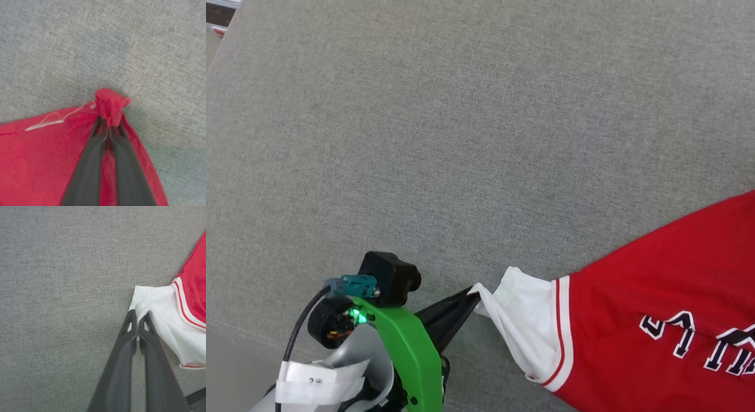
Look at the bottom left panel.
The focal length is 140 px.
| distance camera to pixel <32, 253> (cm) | 14.6 |
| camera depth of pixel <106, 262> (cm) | 15.4 |
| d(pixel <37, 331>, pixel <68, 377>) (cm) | 5.2 |
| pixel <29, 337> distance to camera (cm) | 13.8 |
